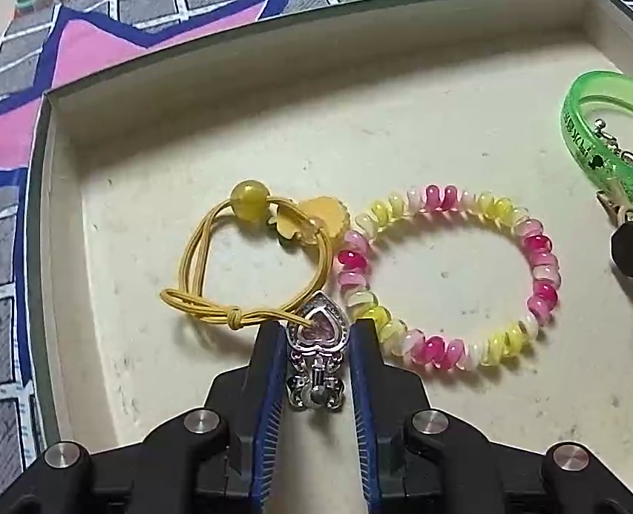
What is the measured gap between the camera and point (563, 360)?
128 millimetres

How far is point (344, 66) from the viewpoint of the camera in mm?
184

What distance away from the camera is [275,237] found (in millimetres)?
153

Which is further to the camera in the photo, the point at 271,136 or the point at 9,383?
the point at 271,136

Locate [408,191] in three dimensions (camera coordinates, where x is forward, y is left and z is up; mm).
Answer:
(160, -33, 23)

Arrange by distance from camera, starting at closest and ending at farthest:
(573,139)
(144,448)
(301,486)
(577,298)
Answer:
(144,448) < (301,486) < (577,298) < (573,139)

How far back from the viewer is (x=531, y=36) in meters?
0.20

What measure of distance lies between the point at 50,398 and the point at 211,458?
53mm

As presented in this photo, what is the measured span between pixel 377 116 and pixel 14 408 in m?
0.18

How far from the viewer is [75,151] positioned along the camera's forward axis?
0.16 metres

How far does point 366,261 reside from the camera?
14.4 cm

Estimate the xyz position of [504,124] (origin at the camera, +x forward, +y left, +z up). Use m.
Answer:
(0.177, -0.080, 0.055)

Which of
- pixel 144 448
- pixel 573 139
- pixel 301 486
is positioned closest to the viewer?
pixel 144 448

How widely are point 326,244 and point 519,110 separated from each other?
11.3 cm

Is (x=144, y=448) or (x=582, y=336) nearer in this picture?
(x=144, y=448)

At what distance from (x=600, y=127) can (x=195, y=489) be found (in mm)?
203

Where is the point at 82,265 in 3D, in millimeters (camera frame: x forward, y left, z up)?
(147, 82, -4)

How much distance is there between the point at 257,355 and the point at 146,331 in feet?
0.17

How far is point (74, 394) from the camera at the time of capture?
0.361 ft

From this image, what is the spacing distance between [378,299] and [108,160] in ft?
0.39

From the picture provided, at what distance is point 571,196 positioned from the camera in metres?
0.16

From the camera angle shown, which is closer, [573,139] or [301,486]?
[301,486]

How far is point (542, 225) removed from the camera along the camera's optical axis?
0.14 meters
